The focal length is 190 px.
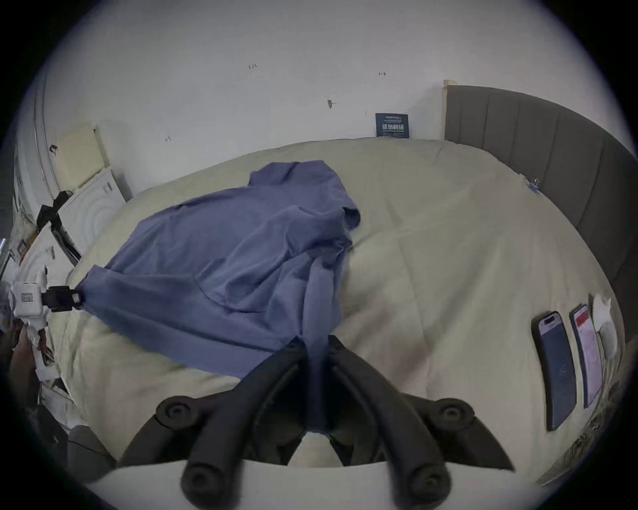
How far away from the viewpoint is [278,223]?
21.5 cm

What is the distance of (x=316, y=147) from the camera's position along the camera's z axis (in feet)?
2.205

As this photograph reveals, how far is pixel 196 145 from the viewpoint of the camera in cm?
81.9

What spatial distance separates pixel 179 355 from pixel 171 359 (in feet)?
0.054

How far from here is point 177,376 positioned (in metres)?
0.141

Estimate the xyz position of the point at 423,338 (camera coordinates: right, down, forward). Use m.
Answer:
(0.094, 0.075, 0.143)

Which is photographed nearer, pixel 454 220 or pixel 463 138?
pixel 454 220

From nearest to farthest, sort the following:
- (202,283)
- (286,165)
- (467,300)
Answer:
(467,300)
(202,283)
(286,165)

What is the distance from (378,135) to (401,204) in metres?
0.773

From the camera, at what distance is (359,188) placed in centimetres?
34.0

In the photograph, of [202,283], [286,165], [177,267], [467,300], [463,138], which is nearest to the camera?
[467,300]

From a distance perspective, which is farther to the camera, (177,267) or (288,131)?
(288,131)

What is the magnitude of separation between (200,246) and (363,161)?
43.6 cm

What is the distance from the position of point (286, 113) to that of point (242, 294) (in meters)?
0.936

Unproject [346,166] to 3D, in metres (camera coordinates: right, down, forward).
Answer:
(0.069, -0.227, 0.442)

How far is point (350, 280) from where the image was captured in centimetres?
19.9

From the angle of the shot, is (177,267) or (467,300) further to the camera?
(177,267)

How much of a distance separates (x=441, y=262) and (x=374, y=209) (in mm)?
133

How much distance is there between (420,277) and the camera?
0.614 ft

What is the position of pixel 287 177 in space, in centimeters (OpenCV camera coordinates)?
(-6.8, -16.9, 38.1)

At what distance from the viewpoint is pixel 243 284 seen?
0.183 meters

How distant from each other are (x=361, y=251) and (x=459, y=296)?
126 millimetres

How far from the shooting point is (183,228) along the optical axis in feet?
0.979
